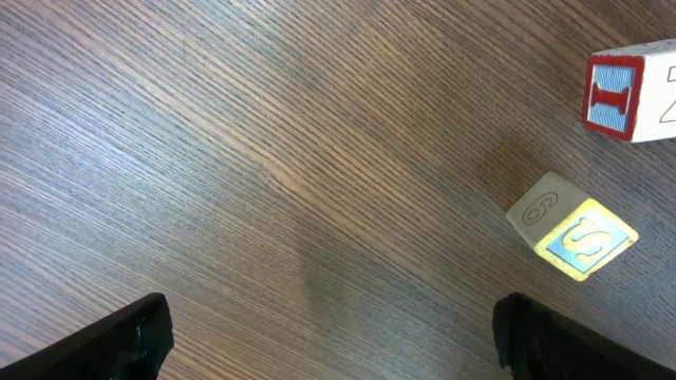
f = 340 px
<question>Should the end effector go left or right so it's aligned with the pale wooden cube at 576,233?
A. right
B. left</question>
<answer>A</answer>
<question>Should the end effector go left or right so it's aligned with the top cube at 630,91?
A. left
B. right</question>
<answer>B</answer>
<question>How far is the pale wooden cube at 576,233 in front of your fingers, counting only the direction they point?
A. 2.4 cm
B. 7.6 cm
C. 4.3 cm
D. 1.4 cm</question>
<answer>C</answer>
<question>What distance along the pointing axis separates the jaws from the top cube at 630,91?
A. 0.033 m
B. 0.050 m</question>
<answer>B</answer>
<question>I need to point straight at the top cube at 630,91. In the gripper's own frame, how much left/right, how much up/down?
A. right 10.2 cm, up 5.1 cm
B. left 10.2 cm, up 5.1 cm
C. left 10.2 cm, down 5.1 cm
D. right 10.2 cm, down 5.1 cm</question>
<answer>A</answer>
